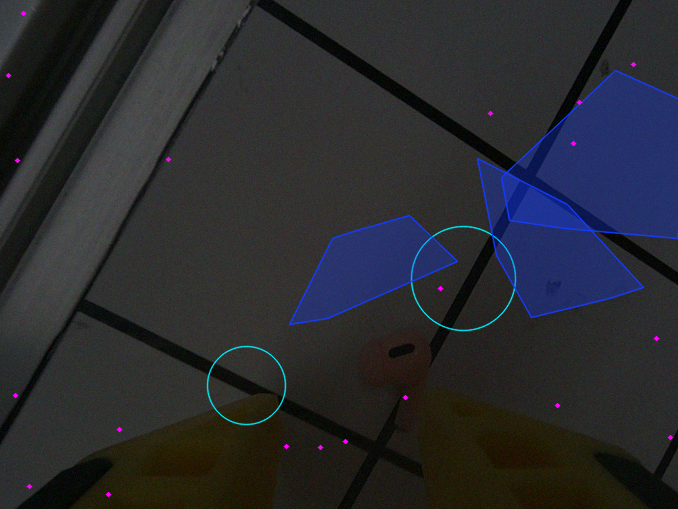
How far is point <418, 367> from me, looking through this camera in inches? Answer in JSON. {"answer_in": 4.9}
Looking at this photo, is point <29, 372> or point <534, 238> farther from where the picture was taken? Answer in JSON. {"answer": "point <534, 238>"}
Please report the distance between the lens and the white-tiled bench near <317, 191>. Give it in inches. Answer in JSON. {"answer_in": 4.9}
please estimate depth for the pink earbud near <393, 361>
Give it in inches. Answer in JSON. {"answer_in": 4.9}
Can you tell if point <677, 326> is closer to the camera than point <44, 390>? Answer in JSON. {"answer": false}
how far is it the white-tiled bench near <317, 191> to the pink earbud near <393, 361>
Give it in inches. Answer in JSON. {"answer_in": 2.2}
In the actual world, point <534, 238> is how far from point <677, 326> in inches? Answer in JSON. {"answer_in": 2.6}
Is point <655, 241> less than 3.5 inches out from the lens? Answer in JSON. {"answer": false}
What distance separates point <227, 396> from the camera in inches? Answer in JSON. {"answer_in": 4.9}
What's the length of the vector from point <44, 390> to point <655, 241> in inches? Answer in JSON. {"answer_in": 7.8}
